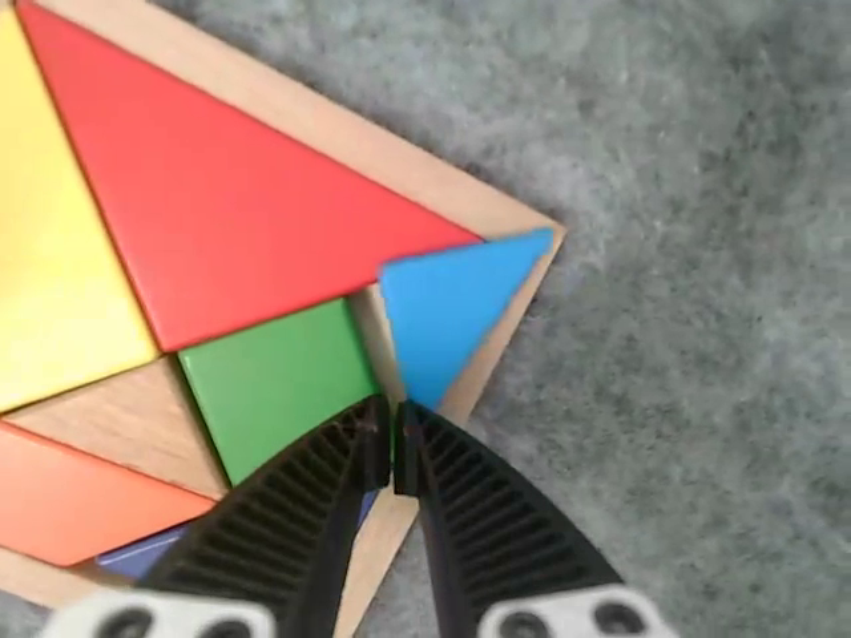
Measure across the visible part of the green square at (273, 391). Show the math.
Physical size ≈ 3.6 cm
Opposite edges: (204, 420), (365, 353)
Size in pixels = sqrt((365 - 204)^2 + (420 - 353)^2) = 174 px
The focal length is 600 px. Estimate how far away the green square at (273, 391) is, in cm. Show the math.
Depth = focal length * physical size / size in pixels = 600 * 3.6 / 174 = 12.4 cm
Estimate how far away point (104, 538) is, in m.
0.13
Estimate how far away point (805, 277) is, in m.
0.14
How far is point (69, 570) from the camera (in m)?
0.13
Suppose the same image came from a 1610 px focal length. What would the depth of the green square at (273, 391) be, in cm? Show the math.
Depth = focal length * physical size / size in pixels = 1610 * 3.6 / 174 = 33.3 cm
